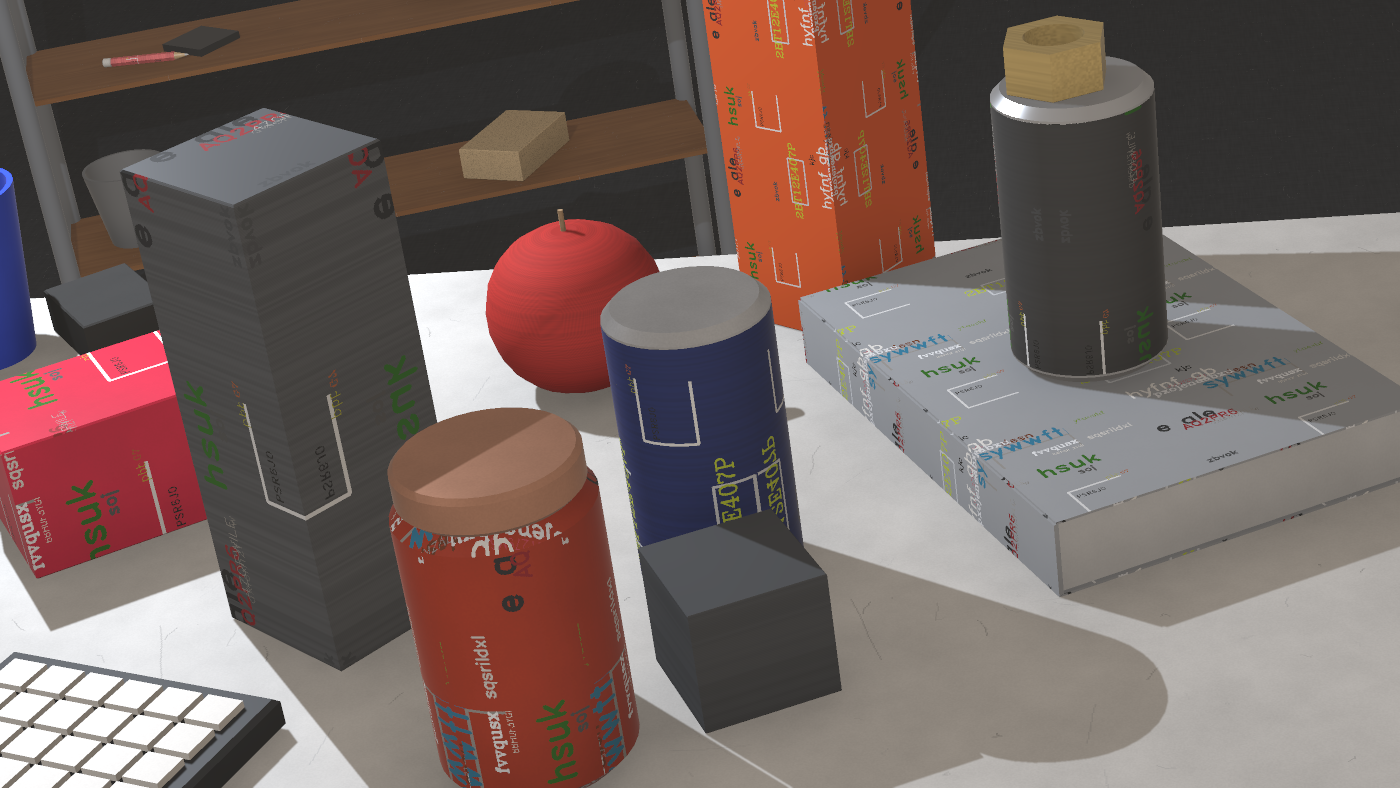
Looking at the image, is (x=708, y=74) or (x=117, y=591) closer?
(x=117, y=591)

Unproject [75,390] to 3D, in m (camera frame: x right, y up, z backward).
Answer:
(-0.272, 0.002, -1.134)

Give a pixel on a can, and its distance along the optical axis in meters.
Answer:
(699, 401), 0.978 meters

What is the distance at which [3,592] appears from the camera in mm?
1112

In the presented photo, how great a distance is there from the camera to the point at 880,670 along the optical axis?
971mm

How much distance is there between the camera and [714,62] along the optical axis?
119.4 centimetres

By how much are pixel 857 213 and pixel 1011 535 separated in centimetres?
22.5

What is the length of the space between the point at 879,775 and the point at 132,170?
356 millimetres

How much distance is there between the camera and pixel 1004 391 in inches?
42.65

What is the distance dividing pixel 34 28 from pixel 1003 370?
309.8 centimetres

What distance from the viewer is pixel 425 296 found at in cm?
132.7

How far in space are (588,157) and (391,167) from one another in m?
0.212

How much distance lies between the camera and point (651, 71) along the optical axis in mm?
3409

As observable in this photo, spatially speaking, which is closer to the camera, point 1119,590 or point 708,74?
point 1119,590

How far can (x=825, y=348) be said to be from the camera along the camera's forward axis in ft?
3.851

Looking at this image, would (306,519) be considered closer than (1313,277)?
Yes

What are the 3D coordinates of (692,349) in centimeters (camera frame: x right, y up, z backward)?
(-0.3, 1.7, -96.8)

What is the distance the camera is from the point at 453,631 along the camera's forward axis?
0.891 metres

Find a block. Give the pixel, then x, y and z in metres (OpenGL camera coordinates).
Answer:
(740, 619), at (0.015, -0.081, -0.934)
